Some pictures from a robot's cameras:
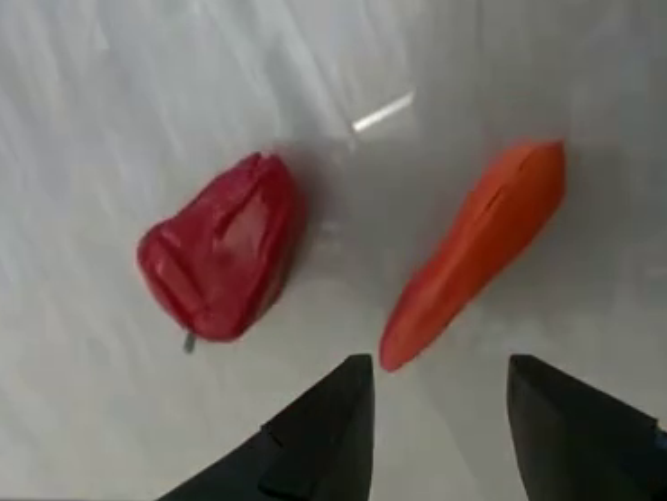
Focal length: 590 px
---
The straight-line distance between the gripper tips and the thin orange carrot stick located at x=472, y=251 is 0.028 m.
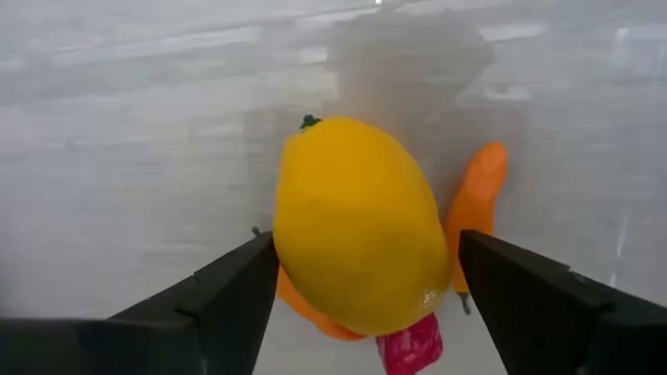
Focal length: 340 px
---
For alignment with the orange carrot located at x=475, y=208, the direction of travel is right.
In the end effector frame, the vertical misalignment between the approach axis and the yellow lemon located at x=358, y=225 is 0.016 m up.
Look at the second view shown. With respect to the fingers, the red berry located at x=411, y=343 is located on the right.
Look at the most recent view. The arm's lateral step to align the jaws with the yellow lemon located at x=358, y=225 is 0.004 m to the left.
